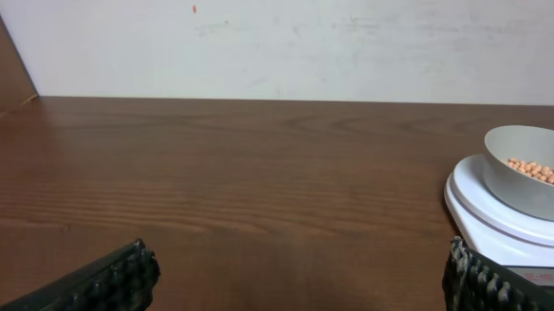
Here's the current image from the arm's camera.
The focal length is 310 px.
- From the jaws, how far left or right is the scale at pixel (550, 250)? A rough figure will do. Reply in plain English.
- Should be 0.22 m right.
- Left or right of the gripper: the bowl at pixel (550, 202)? Reply in plain English.
- Right, that's it.
- fingertips to the bowl, forward component along the gripper's axis only? A rough figure will do. Reply in plain English.
- Roughly 0.15 m ahead of the tips.
- how far forward along the tool axis is the scale relative to the finger tips
A rough figure will do. Reply in plain English.
- 0.14 m or so.
